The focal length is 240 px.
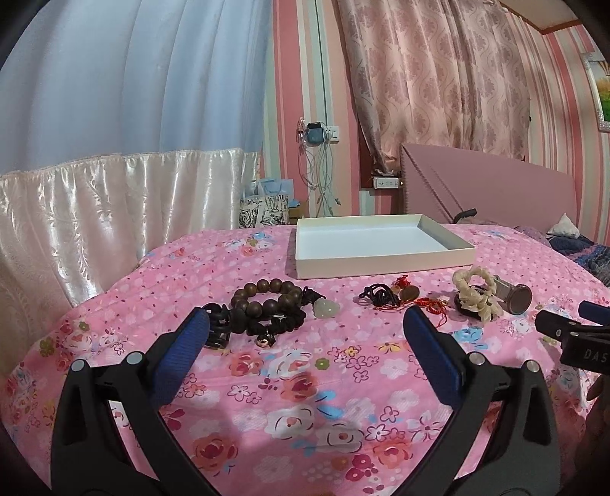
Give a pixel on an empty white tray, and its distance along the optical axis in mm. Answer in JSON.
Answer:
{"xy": [381, 263], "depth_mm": 345}

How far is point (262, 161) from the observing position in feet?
4.064

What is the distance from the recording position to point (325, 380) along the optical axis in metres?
0.175

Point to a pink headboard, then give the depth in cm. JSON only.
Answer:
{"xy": [495, 190], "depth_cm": 107.1}

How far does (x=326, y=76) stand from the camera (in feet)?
3.441

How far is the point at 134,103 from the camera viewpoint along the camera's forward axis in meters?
0.319

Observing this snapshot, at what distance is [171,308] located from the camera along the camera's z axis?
0.260 metres

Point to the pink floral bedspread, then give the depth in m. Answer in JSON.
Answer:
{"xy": [305, 381], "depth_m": 0.175}

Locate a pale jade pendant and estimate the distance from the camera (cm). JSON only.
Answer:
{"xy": [327, 307], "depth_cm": 27.9}

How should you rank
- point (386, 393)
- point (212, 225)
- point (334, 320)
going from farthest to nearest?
point (212, 225), point (334, 320), point (386, 393)

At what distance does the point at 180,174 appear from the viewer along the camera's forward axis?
53.9 cm

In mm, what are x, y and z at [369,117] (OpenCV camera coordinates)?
(339, -652, 1057)

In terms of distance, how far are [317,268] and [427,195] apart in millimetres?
1044

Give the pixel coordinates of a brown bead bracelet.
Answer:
[266,298]

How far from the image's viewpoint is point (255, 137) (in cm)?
116.8

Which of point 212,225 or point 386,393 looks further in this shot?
point 212,225

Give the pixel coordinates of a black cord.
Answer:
[377, 295]

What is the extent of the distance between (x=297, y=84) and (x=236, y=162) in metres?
0.723

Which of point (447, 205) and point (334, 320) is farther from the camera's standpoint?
point (447, 205)

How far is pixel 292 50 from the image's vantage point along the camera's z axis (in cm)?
100.1

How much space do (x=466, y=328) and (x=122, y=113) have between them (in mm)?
641

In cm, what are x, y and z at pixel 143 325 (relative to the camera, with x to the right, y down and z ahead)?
(-19.4, 9.9, 22.5)

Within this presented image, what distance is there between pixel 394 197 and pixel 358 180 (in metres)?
0.224
